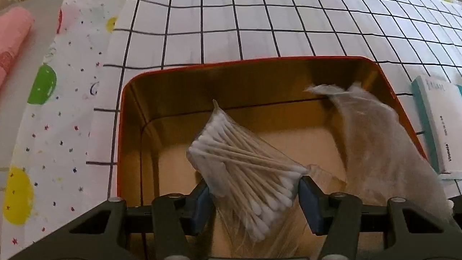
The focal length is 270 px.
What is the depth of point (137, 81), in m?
0.157
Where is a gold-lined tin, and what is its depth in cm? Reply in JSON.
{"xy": [129, 130], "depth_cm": 14.8}
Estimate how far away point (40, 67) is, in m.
0.224
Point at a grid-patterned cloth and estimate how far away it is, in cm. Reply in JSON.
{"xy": [295, 15], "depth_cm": 30.6}
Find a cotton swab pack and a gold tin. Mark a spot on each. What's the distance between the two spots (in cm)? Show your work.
Cotton swab pack: at (245, 165), depth ≈ 15.2 cm
Gold tin: at (252, 80), depth ≈ 18.8 cm
Gap in the image plane ≈ 5.4 cm
Depth gap = 18.8 - 15.2 = 3.6 cm
Distance = sqrt(gap in the image plane^2 + depth gap^2) = sqrt(5.4^2 + 3.6^2) = 6.5 cm
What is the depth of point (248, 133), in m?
0.167
